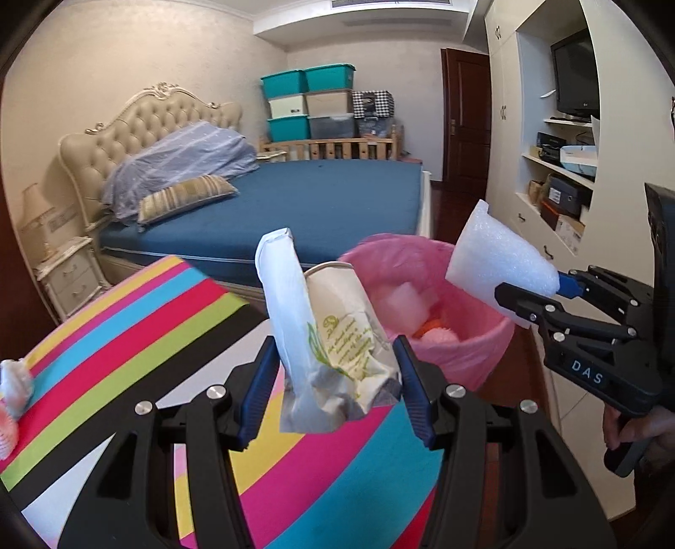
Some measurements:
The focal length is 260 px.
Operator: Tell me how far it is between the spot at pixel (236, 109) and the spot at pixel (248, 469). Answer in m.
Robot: 3.095 metres.
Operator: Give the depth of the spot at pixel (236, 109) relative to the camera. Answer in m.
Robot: 2.279 metres.
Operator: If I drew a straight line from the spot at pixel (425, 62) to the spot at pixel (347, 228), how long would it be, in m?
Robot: 3.412 metres.
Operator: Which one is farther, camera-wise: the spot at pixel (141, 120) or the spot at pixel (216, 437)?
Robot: The spot at pixel (141, 120).
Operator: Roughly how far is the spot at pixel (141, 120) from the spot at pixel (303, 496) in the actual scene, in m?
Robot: 2.350 metres.
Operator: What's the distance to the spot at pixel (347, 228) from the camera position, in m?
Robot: 0.805 metres.
